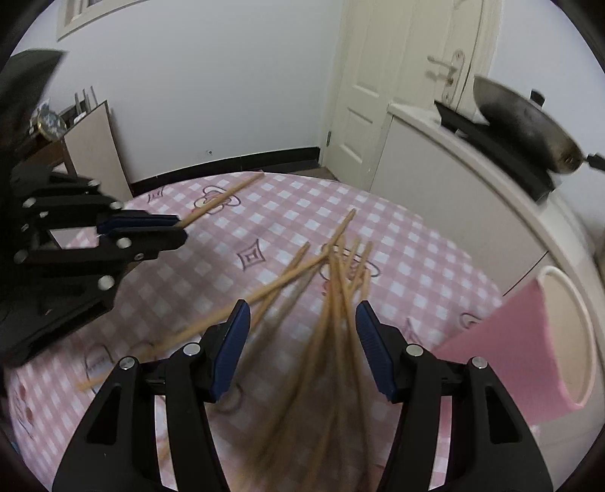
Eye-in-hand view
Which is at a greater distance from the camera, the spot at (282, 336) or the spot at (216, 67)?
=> The spot at (216, 67).
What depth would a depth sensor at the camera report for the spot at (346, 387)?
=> Approx. 12.9cm.
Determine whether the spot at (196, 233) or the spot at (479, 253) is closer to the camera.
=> The spot at (196, 233).
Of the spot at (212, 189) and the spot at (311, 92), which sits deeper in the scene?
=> The spot at (311, 92).
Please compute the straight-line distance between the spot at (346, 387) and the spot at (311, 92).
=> Approx. 158.8cm.
